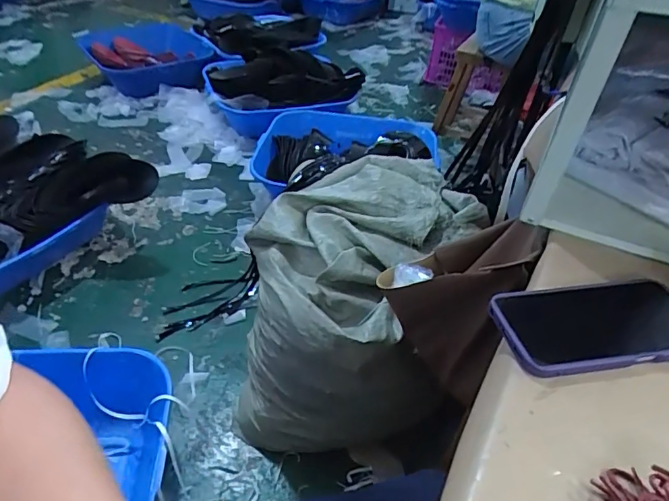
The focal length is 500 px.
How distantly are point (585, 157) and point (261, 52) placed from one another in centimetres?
110.1

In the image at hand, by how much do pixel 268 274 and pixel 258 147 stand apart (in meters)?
0.80

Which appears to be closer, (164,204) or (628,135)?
(628,135)

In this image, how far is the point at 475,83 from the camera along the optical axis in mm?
1996

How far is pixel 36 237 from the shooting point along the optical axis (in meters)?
1.05

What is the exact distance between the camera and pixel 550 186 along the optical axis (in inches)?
19.58

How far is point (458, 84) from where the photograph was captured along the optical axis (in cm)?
154.0

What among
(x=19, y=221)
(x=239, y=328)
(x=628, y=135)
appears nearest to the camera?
(x=628, y=135)

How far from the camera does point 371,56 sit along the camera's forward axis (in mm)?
2056

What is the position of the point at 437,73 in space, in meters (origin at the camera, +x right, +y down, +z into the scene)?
(0.415, -0.726, 2.077)

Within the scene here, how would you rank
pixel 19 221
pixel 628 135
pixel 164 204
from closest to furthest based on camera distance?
pixel 628 135
pixel 19 221
pixel 164 204

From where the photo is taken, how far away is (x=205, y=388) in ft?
3.68

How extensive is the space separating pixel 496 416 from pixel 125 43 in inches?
60.31

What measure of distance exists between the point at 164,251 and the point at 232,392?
468mm

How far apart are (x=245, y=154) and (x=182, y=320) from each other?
639 mm

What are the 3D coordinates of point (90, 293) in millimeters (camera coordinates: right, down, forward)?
(-619, 111, 1206)

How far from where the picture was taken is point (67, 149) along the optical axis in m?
1.15

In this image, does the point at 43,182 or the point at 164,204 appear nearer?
the point at 43,182

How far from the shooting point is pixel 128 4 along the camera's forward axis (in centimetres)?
138.1

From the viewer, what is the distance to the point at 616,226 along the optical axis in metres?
0.55

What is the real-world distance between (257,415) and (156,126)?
1047 millimetres

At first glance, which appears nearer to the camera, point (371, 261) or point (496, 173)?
point (371, 261)

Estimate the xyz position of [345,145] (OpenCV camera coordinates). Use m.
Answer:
(0.034, -0.354, 1.676)
